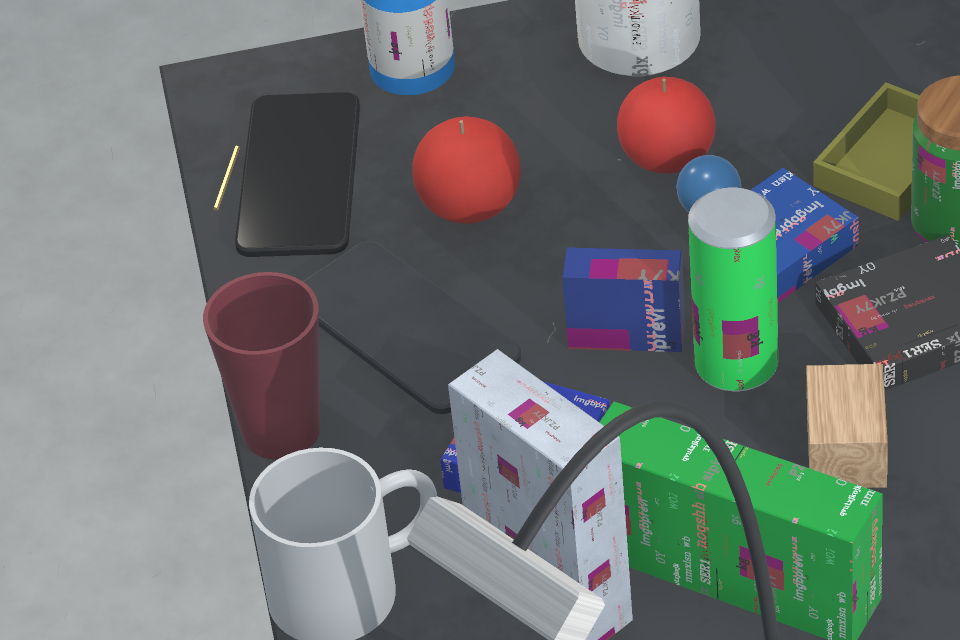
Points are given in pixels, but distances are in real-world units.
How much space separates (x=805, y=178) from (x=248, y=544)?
116.0 cm

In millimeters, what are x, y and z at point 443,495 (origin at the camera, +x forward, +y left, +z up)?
(2052, 23, -109)

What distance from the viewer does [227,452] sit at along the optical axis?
10.959 feet

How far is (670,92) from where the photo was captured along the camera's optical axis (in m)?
2.21

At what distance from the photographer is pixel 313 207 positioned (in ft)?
7.33

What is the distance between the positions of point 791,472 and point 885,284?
246mm

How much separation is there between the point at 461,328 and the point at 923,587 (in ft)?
1.18

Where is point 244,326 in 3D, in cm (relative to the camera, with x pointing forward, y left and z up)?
(206.9, 14.7, -0.4)

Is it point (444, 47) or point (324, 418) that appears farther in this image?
point (444, 47)

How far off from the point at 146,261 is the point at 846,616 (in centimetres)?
173.5

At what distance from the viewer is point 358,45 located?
2361 mm

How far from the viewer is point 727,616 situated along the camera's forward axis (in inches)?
77.43

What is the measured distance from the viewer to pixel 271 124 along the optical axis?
7.531 ft

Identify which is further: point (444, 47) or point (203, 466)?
point (203, 466)

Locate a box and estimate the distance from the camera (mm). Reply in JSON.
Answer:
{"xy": [624, 299], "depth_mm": 2094}

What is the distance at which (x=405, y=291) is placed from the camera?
2.17 m

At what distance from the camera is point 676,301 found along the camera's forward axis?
2089 mm

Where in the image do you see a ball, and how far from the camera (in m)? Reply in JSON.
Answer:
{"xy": [705, 178], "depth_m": 2.177}

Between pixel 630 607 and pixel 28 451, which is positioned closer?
pixel 630 607
